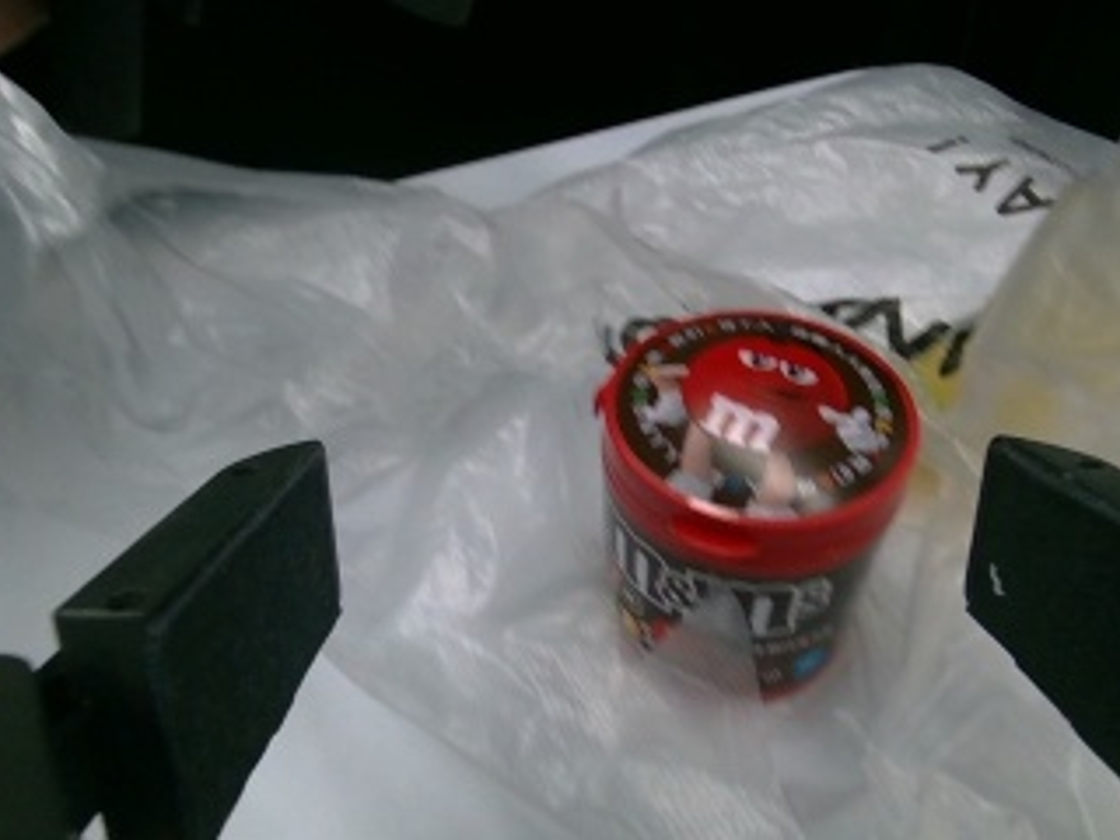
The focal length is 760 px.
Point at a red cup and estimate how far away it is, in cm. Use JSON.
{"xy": [757, 411], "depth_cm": 15.4}
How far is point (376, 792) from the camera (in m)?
0.174
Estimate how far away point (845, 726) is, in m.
0.181
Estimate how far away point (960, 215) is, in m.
0.250
